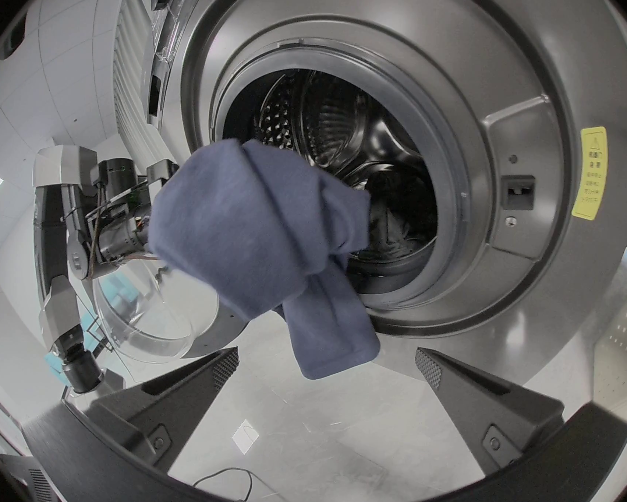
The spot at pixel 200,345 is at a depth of 41.8 centimeters.
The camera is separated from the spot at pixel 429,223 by 35.7 centimeters.
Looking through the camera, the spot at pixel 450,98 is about 7.3 centimeters away.
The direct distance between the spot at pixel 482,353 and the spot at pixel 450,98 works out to 27.9 centimeters.
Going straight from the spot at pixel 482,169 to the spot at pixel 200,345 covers 58.9 centimeters.
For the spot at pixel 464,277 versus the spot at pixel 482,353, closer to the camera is the spot at pixel 464,277.
